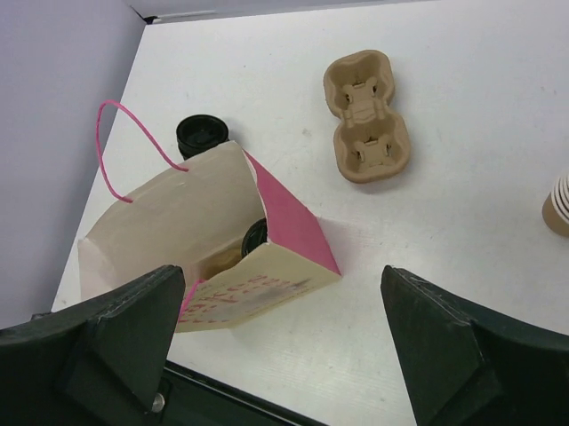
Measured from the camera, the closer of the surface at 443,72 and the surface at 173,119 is the surface at 443,72.
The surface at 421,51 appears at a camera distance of 57.5 cm.
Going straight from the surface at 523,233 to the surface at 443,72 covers 27.6 cm.
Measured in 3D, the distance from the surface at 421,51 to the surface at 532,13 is 16.0 cm.
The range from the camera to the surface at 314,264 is 40.7 cm.
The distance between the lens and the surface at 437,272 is 48.4 cm.
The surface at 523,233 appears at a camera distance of 45.8 cm.
